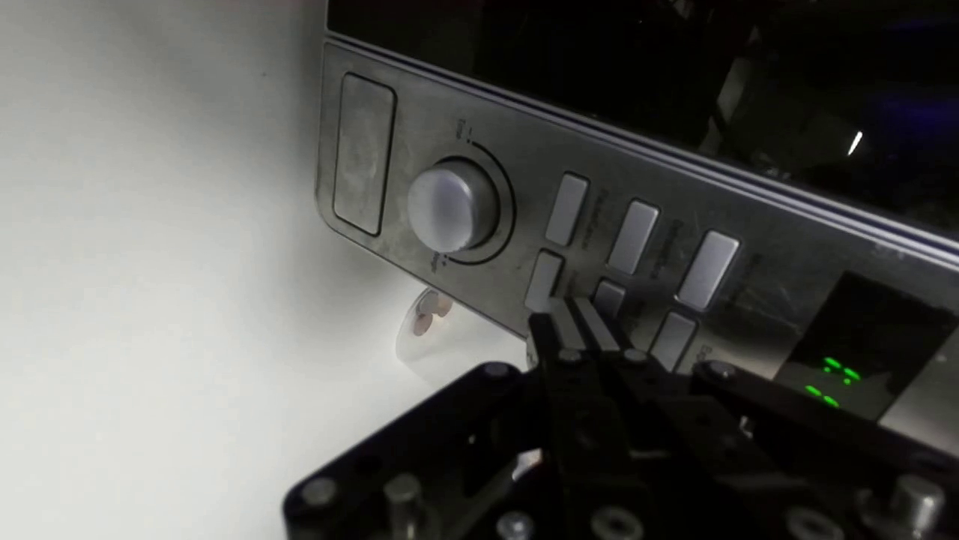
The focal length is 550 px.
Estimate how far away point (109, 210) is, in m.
0.172
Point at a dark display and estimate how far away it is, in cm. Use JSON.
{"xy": [877, 332], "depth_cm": 12.4}
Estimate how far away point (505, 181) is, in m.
0.168
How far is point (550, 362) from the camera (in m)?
0.129
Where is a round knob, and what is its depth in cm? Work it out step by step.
Position in the image: (451, 197)
Edges: (410, 220), (495, 191)
Apparent size = sqrt((495 - 410)^2 + (220 - 191)^2) = 90 px
Actual size ≈ 3.0 cm
Distance from the camera = focal length * actual size / apparent size = 550 * 3.0 / 90 = 18.3 cm
